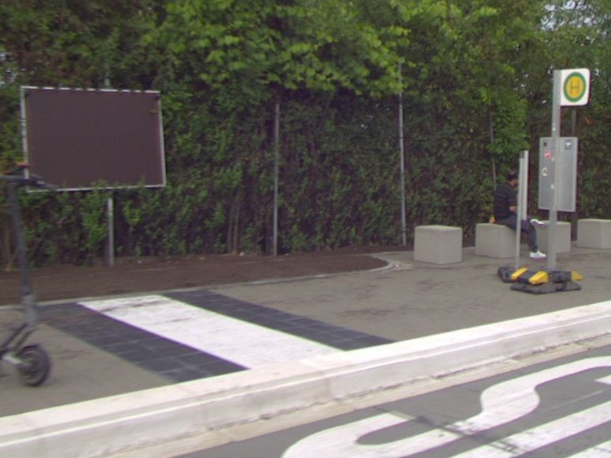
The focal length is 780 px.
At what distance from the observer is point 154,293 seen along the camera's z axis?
319 inches

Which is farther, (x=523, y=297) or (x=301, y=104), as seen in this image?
(x=301, y=104)

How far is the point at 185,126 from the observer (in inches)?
431

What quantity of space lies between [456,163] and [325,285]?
19.7ft

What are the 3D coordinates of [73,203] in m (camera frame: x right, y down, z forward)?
(-2.99, -0.32, 10.08)

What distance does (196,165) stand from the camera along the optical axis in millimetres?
10849

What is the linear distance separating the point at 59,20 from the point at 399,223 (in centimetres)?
632

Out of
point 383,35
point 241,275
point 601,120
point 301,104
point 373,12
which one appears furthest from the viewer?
point 601,120

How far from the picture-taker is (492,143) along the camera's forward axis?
14.6 meters

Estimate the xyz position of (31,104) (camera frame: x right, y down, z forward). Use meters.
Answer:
(-3.35, -1.47, 9.48)

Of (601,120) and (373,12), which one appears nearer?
(373,12)

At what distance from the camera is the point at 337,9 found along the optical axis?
46.4ft

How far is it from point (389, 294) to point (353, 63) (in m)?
5.11

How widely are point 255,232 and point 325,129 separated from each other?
1.99m

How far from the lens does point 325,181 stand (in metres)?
12.4

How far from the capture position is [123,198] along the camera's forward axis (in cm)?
1028

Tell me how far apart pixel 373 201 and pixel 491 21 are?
4.12 m

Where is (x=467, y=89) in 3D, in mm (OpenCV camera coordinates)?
(2913, -2417, 13888)

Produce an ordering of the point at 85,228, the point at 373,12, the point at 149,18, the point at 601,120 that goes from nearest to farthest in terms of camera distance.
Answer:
the point at 85,228 < the point at 149,18 < the point at 373,12 < the point at 601,120

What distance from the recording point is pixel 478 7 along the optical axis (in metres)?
13.5

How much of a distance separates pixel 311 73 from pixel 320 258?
9.41ft

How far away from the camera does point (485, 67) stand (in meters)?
14.2

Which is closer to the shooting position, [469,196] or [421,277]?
[421,277]
